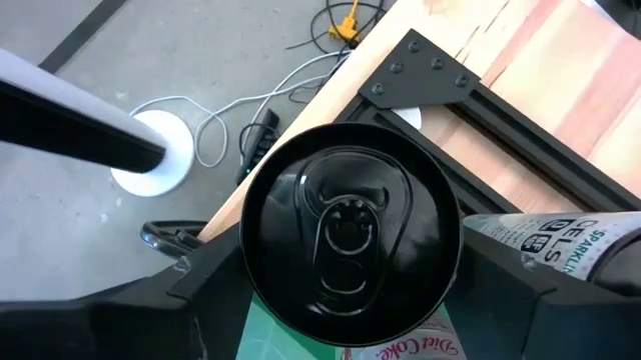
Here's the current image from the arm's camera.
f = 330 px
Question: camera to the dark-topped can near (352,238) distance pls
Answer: 8 centimeters.

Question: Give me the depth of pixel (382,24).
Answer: 25 centimeters.

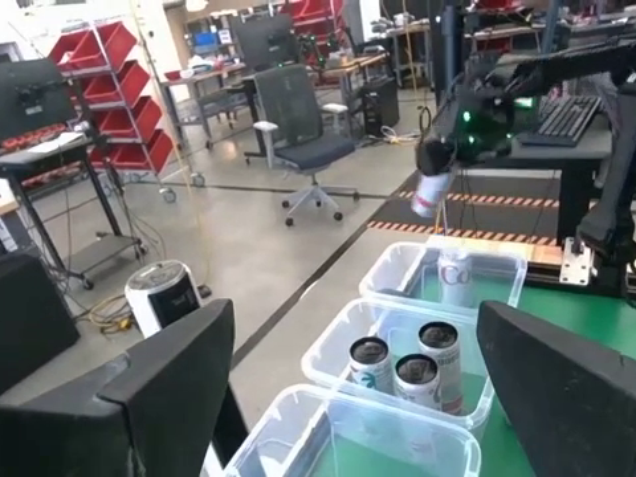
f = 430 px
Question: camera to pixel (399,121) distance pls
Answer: 537 centimeters.

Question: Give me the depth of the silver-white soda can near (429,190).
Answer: 73 centimeters.

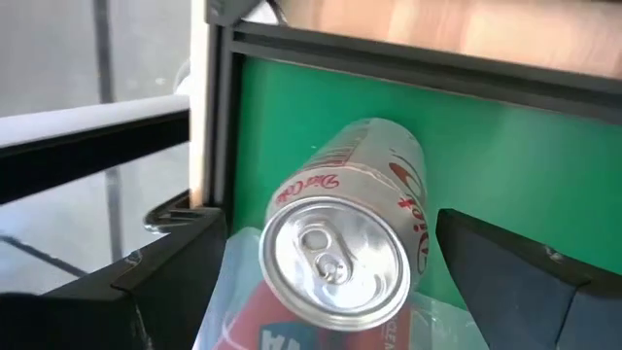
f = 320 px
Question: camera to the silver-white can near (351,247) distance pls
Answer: 11 centimeters.

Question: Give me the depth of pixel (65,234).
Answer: 178 centimeters.

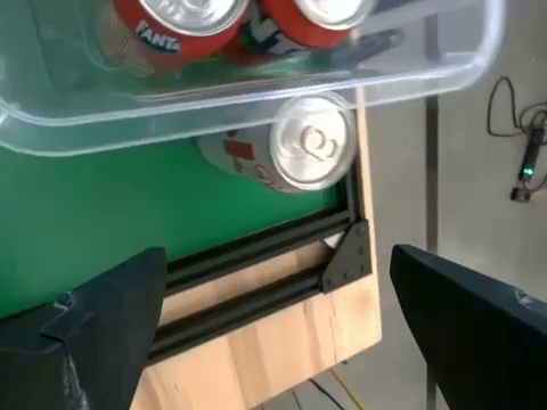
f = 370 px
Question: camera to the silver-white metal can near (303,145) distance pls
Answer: 19 centimeters.

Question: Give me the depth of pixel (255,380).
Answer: 37 centimeters.

